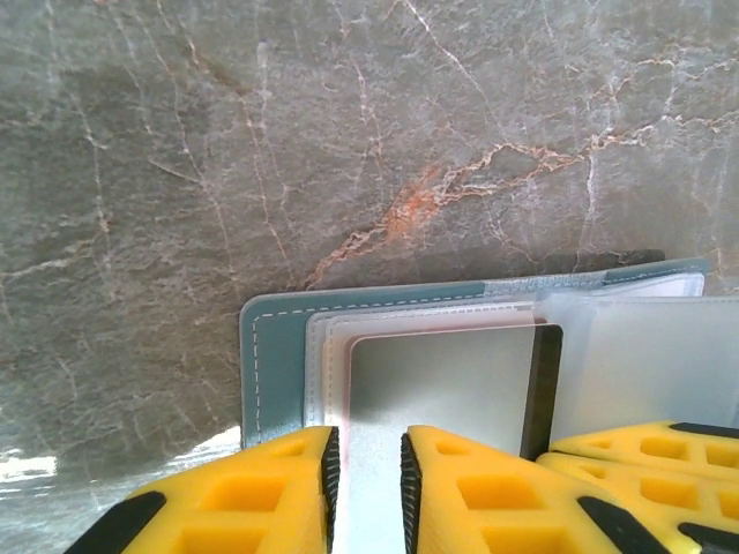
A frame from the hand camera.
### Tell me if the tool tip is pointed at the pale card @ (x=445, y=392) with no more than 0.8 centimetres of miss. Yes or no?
no

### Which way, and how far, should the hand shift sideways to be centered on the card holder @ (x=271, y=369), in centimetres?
2.1 centimetres to the left to line up with the card holder @ (x=271, y=369).

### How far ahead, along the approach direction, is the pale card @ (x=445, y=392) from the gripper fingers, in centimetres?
Roughly 1.9 centimetres ahead of the tips.

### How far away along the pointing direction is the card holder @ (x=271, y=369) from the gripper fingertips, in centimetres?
1.0 centimetres in the pointing direction.

